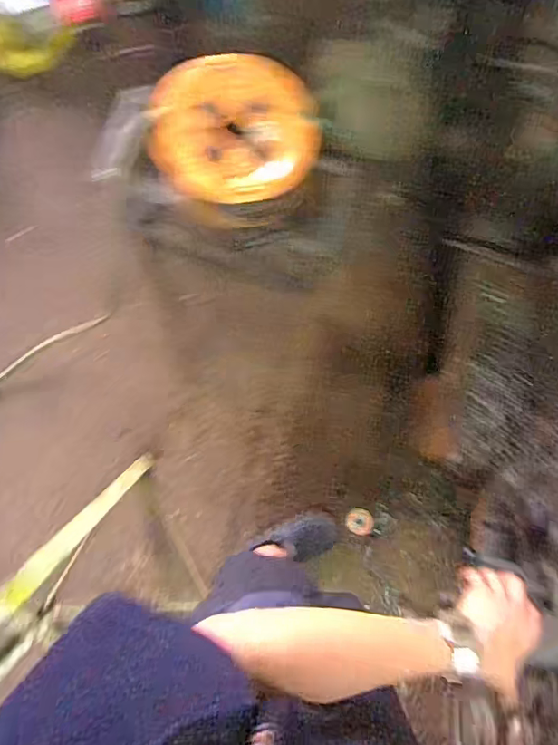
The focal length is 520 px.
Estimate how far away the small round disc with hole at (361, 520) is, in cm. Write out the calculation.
Opposite edges: (344, 522), (374, 522)
True span ≈ 8.8 cm
Span in pixels = 374 - 344 = 30 px
Distance from the camera = focal length * true span / span in pixels = 520 * 8.8 / 30 = 152.5 cm
